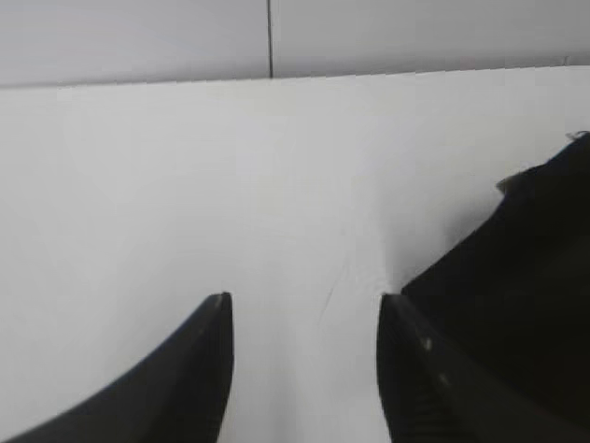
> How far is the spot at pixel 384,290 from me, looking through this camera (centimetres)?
About 34 centimetres.
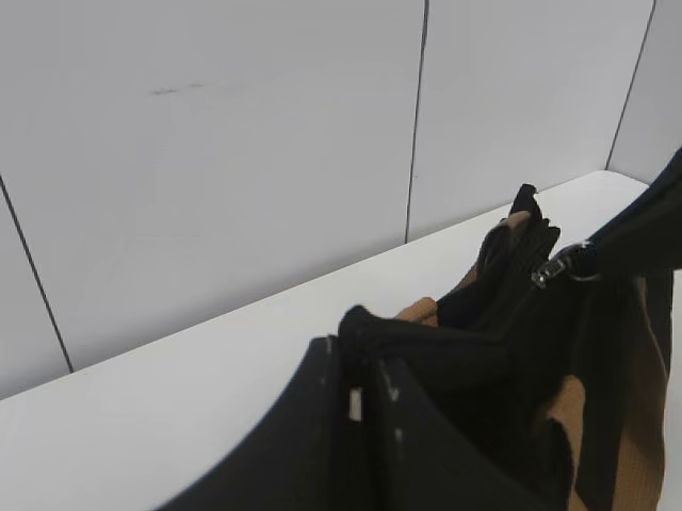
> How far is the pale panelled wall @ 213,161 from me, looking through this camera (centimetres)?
About 47 centimetres.
